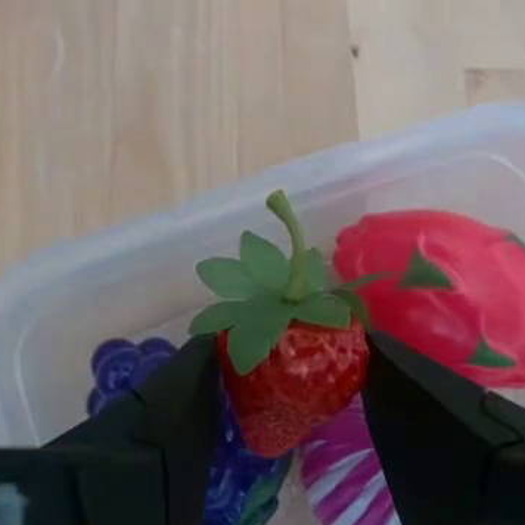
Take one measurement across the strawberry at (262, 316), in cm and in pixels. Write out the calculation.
Actual span ≈ 4.1 cm
Endpoints: (209, 260), (347, 405)
Apparent span = √((347 − 209)² + (405 − 260)²) = 200 px
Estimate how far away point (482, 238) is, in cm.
12.8
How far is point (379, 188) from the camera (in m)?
0.178
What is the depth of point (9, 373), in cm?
15.3
